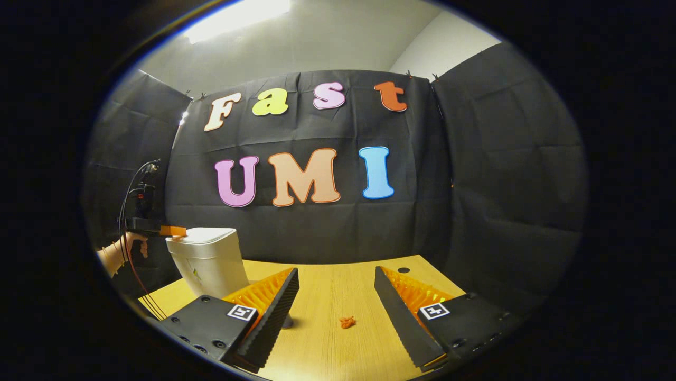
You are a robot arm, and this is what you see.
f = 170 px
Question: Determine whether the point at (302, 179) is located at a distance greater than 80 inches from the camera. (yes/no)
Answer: no

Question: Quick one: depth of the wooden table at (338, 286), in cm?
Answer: approximately 63.6 centimeters

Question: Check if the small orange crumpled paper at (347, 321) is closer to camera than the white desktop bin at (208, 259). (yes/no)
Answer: no

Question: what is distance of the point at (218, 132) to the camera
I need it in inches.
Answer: approximately 32.7 inches

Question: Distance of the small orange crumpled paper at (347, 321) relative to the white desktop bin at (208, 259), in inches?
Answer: approximately 16.9 inches

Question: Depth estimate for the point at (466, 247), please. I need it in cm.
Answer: approximately 74.4 centimeters

